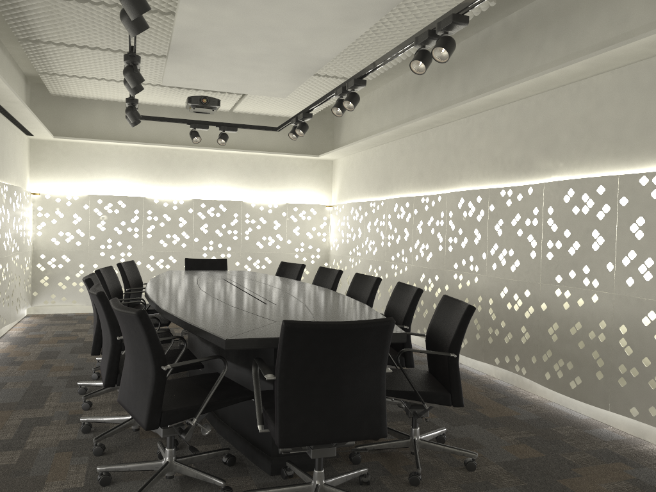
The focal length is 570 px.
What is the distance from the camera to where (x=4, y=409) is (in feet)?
10.5

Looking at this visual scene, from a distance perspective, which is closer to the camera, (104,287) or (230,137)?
(104,287)

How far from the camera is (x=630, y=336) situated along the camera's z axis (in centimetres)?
301

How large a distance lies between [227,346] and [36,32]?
3486 mm

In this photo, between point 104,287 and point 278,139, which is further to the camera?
point 278,139

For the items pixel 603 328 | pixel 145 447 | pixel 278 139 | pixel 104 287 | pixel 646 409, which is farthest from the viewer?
pixel 278 139

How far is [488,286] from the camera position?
4.21 metres

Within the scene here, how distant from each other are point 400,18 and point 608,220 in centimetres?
185

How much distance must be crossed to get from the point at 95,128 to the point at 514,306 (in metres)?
5.25

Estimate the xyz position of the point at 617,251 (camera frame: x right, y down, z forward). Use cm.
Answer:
(158, 3, 310)

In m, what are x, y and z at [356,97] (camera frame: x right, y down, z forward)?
(0.19, -1.00, 3.82)

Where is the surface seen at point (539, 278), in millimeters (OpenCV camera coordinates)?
(1372, 214, 3693)

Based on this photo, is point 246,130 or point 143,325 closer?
point 143,325

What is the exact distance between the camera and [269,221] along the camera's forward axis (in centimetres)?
735

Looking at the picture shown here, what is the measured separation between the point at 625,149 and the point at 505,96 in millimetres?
1012

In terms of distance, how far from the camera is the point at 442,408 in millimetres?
3454

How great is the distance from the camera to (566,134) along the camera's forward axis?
358cm

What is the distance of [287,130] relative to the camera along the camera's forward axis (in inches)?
296

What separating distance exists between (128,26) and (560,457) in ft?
9.18

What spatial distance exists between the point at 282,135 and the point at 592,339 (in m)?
5.14

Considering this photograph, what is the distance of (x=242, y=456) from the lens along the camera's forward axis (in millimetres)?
2643

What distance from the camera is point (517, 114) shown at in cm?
404

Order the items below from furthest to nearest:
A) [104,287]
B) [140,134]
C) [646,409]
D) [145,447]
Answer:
[140,134]
[104,287]
[646,409]
[145,447]
